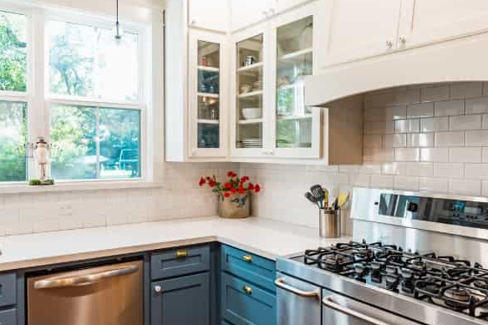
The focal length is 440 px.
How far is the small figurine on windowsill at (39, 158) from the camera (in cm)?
277.0
